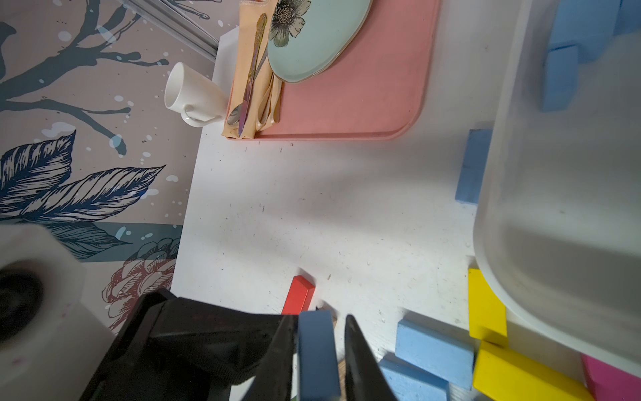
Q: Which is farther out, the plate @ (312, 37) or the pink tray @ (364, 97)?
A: the plate
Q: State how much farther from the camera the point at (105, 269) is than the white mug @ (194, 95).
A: 0.096 meters
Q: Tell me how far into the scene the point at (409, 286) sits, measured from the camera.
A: 0.225 meters
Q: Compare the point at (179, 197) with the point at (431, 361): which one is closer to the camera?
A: the point at (431, 361)
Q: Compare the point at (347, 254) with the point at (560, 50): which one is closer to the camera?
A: the point at (560, 50)
